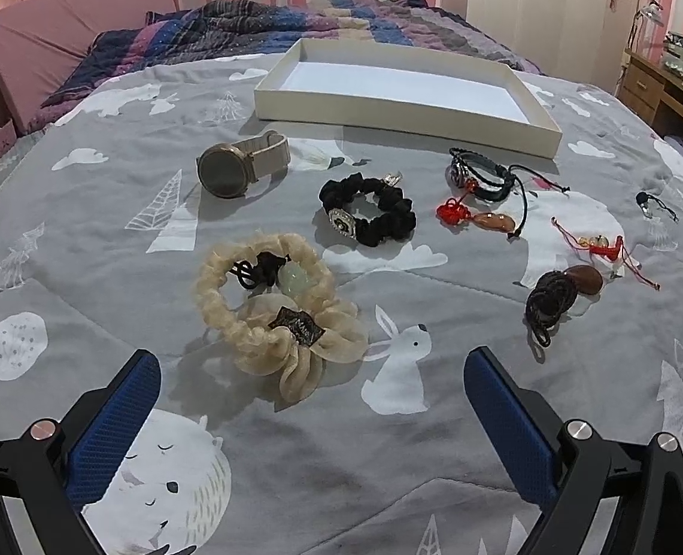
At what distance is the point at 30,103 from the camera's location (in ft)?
3.20

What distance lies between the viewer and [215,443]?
15.4 cm

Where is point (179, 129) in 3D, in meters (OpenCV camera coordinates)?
(-0.169, -0.155, 0.340)

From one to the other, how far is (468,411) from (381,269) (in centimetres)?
10.2

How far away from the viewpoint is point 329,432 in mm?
162

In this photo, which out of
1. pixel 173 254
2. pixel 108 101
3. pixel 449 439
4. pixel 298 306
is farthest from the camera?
pixel 108 101

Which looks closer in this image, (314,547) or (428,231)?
(314,547)

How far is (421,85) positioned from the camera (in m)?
0.44

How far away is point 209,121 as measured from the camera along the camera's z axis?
1.158ft

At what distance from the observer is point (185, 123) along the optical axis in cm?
35.1

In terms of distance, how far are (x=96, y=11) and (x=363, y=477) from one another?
2301 mm

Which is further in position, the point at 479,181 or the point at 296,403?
the point at 479,181

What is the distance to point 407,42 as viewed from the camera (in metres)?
1.32

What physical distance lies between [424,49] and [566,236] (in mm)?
384

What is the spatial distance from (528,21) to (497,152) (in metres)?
2.58

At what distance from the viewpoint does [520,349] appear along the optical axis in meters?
0.19

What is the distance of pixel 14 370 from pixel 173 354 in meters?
0.12

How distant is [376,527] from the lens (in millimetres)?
132

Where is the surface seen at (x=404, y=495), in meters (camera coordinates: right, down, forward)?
(0.029, 0.097, 0.142)

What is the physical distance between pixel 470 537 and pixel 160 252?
24.6cm

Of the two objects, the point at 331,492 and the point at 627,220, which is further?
the point at 627,220

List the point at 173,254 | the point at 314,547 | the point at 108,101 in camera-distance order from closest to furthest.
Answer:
1. the point at 314,547
2. the point at 173,254
3. the point at 108,101

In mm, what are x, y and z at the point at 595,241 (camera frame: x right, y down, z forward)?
(212, -25, 254)
